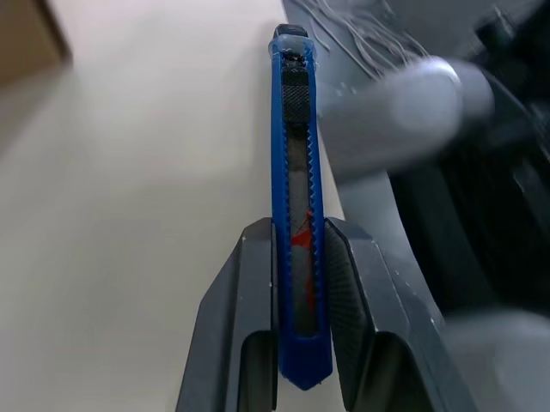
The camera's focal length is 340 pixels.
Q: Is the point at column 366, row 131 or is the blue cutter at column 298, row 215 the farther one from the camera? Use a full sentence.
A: Between the blue cutter at column 298, row 215 and the point at column 366, row 131, the one that lies farther from the camera is the point at column 366, row 131.
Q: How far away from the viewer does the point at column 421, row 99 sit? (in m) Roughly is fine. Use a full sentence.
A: Relative to the camera, the point at column 421, row 99 sits at a depth of 0.30 m.
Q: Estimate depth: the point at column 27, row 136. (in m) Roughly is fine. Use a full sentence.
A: Judging by eye, the point at column 27, row 136 is 0.12 m from the camera.
